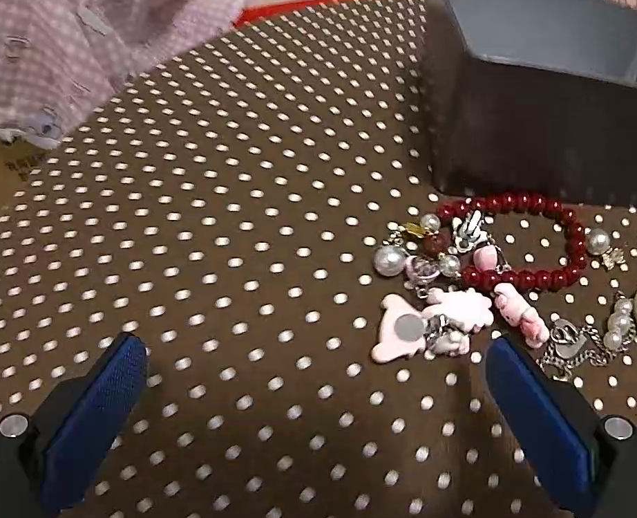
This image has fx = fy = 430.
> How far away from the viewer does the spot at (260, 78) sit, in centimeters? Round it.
I'd say 22 cm.
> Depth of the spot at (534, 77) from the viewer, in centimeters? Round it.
Somewhere near 12 cm.
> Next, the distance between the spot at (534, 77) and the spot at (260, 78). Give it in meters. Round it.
It comes to 0.15 m.
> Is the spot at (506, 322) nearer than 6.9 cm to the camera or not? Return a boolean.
False
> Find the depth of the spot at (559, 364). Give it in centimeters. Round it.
13 cm, roughly.
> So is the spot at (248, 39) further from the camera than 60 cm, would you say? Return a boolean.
False
